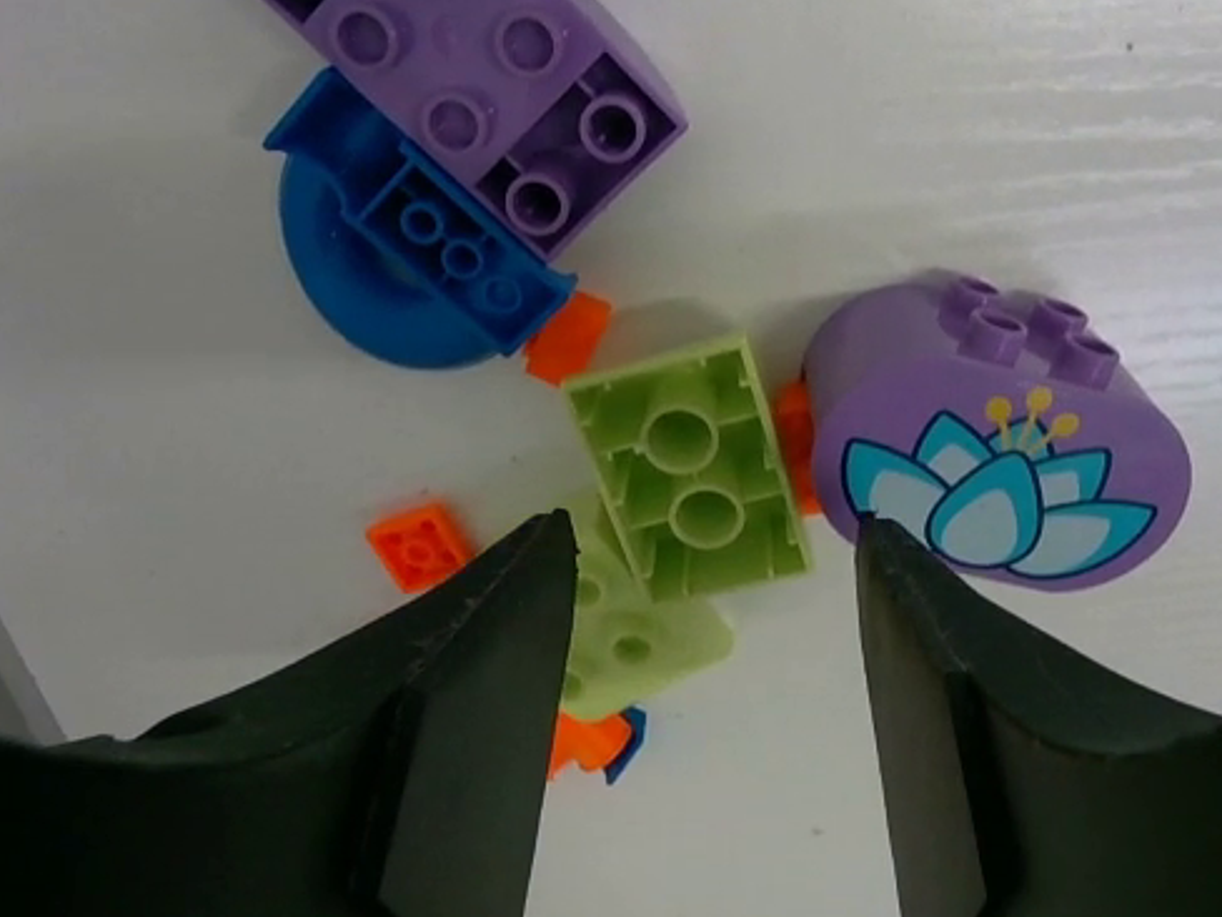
Prompt: Always grabbing the rightmost remaining item in view, which of the flower located at [992, 502] or the yellow-green lego located at [677, 427] gets picked second?
Response: The yellow-green lego

Prompt: Would a block dropped immediately to the image-left of the yellow-green lego located at [677, 427] crowd the space between the yellow-green lego located at [677, 427] and the flower located at [992, 502]?
Response: No

